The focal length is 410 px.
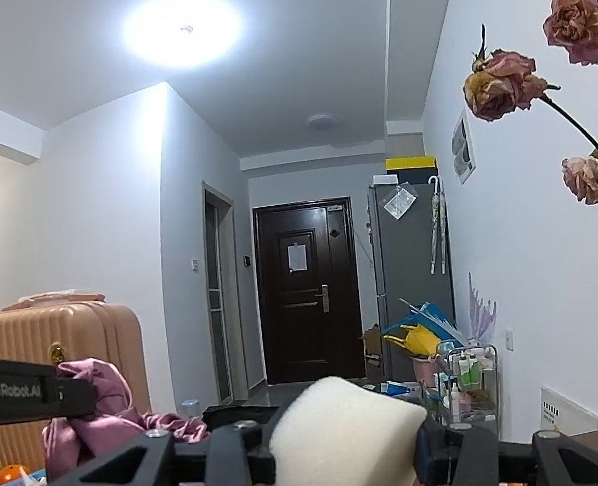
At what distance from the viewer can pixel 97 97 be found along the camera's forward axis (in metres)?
2.847

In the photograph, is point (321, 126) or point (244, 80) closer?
point (244, 80)

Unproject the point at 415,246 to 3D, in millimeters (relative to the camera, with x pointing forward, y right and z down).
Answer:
(2804, 815, 15)

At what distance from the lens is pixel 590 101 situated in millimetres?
753

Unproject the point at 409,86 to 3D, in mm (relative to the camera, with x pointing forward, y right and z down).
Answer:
(2939, 810, -1239)

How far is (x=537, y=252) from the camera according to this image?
1.203 meters

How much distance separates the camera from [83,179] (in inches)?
112.49

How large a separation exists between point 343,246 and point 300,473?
450.1cm

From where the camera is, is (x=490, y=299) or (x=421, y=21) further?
(x=421, y=21)

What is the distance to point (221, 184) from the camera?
4.059m

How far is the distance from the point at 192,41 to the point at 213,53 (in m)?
0.208

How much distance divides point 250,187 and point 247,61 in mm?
2178

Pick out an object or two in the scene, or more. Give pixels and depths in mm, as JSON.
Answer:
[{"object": "white sponge", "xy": [341, 442], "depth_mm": 88}, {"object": "cloth", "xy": [113, 395], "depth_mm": 199}]

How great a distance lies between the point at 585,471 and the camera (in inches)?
2.29

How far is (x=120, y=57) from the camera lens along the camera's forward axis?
95.52 inches

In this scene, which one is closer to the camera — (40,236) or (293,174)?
(40,236)

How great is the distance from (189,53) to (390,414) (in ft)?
9.548

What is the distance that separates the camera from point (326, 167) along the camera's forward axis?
466.6cm
